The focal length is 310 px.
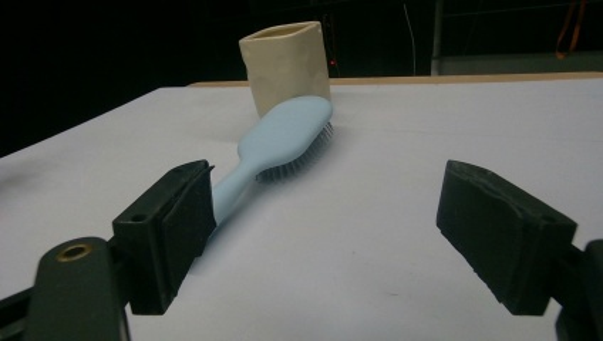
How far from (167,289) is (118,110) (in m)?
0.634

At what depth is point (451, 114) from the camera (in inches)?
13.29

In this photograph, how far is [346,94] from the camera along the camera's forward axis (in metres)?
0.454

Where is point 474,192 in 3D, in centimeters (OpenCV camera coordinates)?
(4.7, 0.6, 8.3)

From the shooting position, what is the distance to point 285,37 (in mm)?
321

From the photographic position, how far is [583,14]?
105.0 cm

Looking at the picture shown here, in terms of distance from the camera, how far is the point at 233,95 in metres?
0.546

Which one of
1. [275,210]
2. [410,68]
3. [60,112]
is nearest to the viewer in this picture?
[275,210]

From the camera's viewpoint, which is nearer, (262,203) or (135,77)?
(262,203)

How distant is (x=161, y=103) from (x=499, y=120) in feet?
1.814

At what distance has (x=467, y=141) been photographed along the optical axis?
285 millimetres

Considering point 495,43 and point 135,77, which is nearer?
point 135,77

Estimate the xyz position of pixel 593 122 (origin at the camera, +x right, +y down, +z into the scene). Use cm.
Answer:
(25.8, -4.2, 27.1)

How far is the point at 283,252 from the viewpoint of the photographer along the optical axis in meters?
0.210

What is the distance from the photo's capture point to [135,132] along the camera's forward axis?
0.470 meters

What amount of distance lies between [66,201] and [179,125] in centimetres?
18.4

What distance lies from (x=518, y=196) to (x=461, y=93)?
355mm
